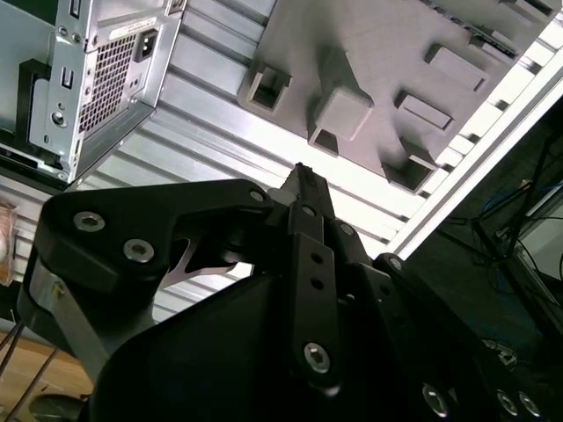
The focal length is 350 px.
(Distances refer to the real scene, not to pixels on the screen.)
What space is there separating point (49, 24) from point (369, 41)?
247 mm

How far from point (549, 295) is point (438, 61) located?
1.171 meters

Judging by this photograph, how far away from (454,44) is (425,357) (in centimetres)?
31.9

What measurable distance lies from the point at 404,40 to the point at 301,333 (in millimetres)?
318

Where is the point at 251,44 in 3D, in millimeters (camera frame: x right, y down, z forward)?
(-28, -155, 326)

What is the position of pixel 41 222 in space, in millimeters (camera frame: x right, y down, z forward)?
(-50, 3, 72)

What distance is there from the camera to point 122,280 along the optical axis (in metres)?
0.069

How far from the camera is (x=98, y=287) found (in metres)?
0.071

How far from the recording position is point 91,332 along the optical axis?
6.7 cm

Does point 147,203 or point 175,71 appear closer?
point 147,203

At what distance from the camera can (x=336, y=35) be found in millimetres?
312

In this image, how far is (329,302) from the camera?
0.263 ft

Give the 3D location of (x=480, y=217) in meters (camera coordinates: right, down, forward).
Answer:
(0.735, 0.032, 1.268)

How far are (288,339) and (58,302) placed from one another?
0.051m

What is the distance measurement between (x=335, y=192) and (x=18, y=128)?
0.306 m

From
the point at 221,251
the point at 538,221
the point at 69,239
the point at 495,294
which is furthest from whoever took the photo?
the point at 495,294

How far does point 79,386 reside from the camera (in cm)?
92.2

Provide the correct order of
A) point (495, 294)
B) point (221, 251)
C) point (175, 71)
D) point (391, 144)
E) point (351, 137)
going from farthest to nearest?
point (495, 294) > point (391, 144) > point (175, 71) > point (351, 137) > point (221, 251)

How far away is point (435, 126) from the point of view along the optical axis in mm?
341

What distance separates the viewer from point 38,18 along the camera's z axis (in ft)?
0.595

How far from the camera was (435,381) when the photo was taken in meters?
0.070

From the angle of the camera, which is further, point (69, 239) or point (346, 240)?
point (346, 240)

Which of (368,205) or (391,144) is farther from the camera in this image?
(368,205)
